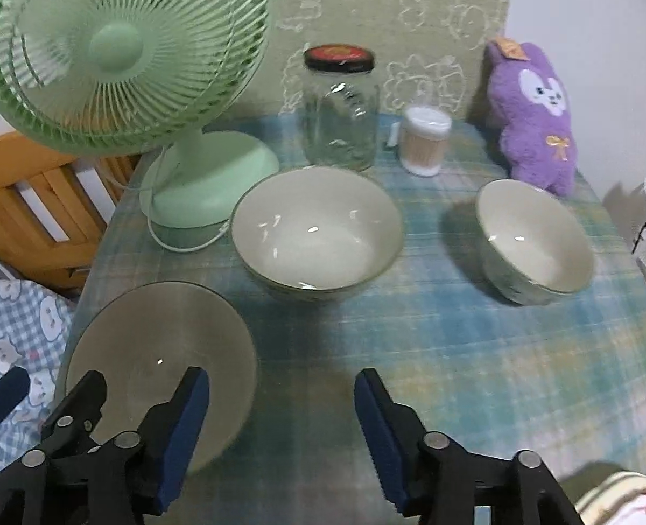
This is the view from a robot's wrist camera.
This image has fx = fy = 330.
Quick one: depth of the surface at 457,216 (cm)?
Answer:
Approximately 34.4 cm.
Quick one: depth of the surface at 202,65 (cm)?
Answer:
Approximately 18.2 cm.
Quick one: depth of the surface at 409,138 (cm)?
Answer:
Approximately 35.8 cm.
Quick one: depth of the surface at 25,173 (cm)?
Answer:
Approximately 39.3 cm.
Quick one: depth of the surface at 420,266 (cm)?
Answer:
Approximately 30.0 cm.
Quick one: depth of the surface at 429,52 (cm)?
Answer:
Approximately 38.0 cm.
